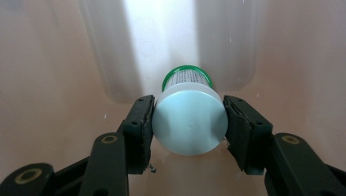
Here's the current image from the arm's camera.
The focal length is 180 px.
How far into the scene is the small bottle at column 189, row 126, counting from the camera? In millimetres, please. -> The small bottle at column 189, row 126 sits about 78 millimetres away.
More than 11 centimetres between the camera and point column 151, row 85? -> Yes
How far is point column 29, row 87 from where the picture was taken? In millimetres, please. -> Maybe 166 millimetres.
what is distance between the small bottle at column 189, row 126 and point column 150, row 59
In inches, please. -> About 3.9 inches, straight-line.
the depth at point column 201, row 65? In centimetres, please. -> About 16.4 centimetres.
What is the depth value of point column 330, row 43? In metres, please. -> The depth is 0.159 metres.
